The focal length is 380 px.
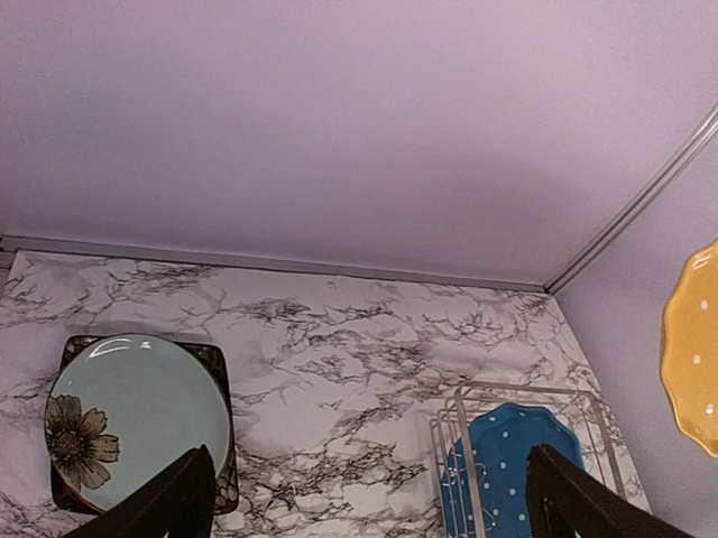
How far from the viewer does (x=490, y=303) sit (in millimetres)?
752

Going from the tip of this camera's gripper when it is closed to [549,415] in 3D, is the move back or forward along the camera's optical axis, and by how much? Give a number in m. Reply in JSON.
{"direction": "forward", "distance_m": 0.259}

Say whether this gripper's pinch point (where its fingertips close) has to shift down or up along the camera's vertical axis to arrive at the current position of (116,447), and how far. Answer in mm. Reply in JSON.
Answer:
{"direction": "down", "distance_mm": 116}

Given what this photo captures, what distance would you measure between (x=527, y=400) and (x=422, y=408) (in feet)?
0.78

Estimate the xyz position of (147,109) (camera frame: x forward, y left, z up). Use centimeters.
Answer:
(34.0, 23.9, 18.4)

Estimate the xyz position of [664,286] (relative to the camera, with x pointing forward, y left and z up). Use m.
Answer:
(0.667, -0.669, -0.021)

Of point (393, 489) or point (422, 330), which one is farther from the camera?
point (422, 330)

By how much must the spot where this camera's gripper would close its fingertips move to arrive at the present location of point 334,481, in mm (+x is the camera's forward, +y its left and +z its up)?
(301, 37, -183)

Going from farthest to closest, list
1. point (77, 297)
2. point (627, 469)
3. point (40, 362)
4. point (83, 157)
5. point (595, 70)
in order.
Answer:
point (627, 469) > point (595, 70) > point (77, 297) > point (83, 157) > point (40, 362)

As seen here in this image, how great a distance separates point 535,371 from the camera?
677 mm

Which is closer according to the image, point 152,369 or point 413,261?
point 152,369

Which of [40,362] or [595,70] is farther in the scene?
[595,70]

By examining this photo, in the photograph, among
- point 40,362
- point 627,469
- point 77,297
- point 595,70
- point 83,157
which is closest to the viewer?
point 40,362

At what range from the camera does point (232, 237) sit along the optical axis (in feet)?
1.73

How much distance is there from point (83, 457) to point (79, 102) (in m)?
0.37

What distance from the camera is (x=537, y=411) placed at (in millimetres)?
368

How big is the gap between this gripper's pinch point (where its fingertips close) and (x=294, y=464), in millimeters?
345

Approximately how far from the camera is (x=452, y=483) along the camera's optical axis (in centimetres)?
41.7

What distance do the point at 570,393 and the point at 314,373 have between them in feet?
1.77

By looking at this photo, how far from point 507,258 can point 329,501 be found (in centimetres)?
60.0

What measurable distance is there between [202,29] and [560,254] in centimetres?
84.6

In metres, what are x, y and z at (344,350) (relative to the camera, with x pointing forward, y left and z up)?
(0.521, 0.029, -0.102)

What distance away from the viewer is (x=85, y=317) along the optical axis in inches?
14.64

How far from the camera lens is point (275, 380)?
1.462 feet

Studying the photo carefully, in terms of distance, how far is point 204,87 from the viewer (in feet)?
1.13

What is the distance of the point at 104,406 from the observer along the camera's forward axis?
31.1 cm

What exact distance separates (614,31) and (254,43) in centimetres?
48.7
